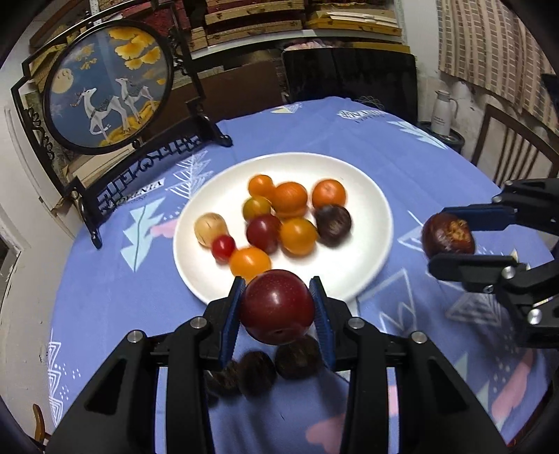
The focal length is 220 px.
Operator: The spot at pixel 368,123 vs the spot at pixel 301,160: is the first one farther from the camera? Return a boolean.
Robot: True
Operator: What's the depth of the spot at pixel 150,387 in this frame (mm)? A rough figure will do. Leave out the unit.
Robot: 49
Operator: Which sits further from the lens, the spot at pixel 289,124 or the spot at pixel 181,395?
Robot: spot at pixel 289,124
Operator: Give me the depth of the spot at pixel 406,305. In mm, please. A rough figure will do. Leave out the unit.
Robot: 171
Operator: If I drew a straight line from the spot at pixel 289,124 to the spot at pixel 181,395, how long would it be (mm)? A rough figure will do. Leave out the unit.
Robot: 553
Operator: Say the depth of the spot at pixel 163,331. In mm, please. A rough figure will do. Leave out the unit.
Robot: 192
Operator: So how far is the spot at pixel 150,387 from the spot at pixel 301,160 (mm)? A rough figure will do. Leave out the unit.
Robot: 320
